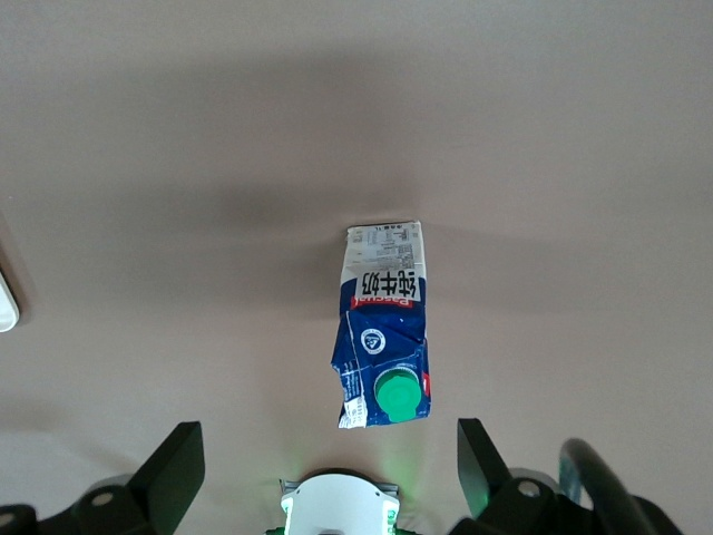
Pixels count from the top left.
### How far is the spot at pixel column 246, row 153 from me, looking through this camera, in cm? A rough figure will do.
42 centimeters

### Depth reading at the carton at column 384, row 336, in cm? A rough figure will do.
30 centimeters

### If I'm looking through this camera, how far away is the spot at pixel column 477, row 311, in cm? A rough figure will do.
49 centimeters

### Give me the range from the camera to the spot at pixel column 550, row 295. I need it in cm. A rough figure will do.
48 centimeters

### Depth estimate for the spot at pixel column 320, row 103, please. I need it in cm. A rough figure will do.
39 centimeters

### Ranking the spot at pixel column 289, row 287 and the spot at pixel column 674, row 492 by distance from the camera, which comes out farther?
the spot at pixel column 674, row 492

